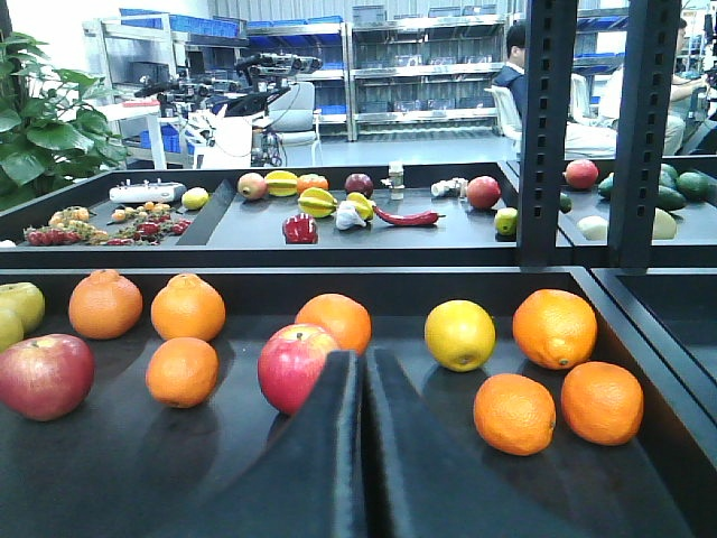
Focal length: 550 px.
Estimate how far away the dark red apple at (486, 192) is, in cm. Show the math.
Actual size ≈ 7.6 cm
Edge pixels: (466, 192), (500, 192)
Size in the image = 500 - 466 = 34 px
Depth = focal length · actual size / size in the image = 550 · 7.6 / 34 = 122.9 cm
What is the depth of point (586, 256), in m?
0.862
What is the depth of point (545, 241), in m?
0.797
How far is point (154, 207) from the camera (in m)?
1.430
